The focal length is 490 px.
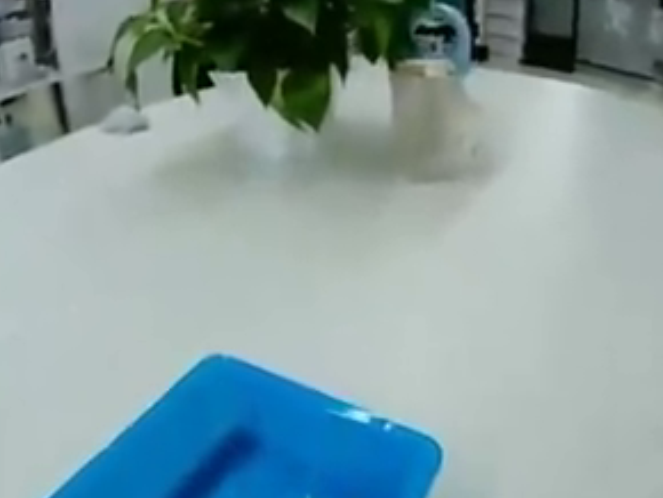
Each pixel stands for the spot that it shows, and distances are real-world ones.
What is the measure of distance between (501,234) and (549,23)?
5813 mm

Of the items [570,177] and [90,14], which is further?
[90,14]

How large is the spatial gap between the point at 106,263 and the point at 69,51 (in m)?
3.266

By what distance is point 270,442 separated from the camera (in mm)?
228

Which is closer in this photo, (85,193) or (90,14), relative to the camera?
(85,193)

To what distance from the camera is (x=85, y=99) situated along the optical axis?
2.808m

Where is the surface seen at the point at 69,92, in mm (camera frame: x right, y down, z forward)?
(-1770, -1118, 2854)

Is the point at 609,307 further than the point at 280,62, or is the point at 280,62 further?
the point at 280,62

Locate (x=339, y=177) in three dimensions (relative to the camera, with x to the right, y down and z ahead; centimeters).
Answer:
(1.0, -8.8, 59.0)

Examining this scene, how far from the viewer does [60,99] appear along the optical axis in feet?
9.607

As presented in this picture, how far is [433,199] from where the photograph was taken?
52.5 cm

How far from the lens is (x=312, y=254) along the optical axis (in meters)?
0.424

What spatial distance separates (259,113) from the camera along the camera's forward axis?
35.54 inches

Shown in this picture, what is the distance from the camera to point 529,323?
13.09 inches

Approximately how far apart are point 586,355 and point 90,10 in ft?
11.342

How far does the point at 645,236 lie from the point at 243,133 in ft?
2.017

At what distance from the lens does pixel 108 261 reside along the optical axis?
1.384 feet
